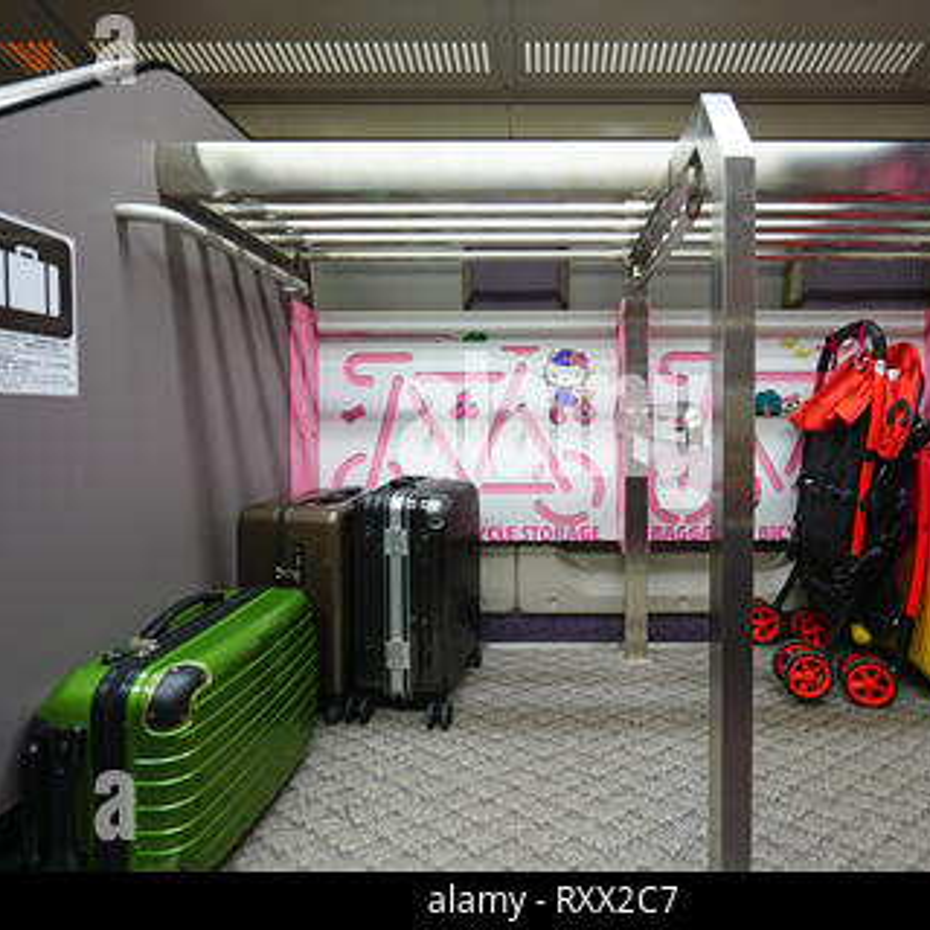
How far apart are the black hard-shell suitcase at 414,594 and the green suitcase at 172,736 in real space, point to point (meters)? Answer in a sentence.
Measured point to point, the black hard-shell suitcase at 414,594 and the green suitcase at 172,736 are 0.60 m apart.

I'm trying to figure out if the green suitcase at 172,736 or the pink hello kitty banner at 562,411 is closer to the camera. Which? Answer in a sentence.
Looking at the green suitcase at 172,736 and the pink hello kitty banner at 562,411, the camera sits closer to the green suitcase.

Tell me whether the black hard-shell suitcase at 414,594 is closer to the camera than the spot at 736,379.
no

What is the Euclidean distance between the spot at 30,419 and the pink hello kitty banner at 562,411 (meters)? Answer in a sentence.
A straight line from the spot at 30,419 to the pink hello kitty banner at 562,411 would be 1.30 m long.

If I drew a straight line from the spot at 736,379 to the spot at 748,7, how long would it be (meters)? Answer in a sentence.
The Euclidean distance from the spot at 736,379 to the spot at 748,7 measures 1.13 m.

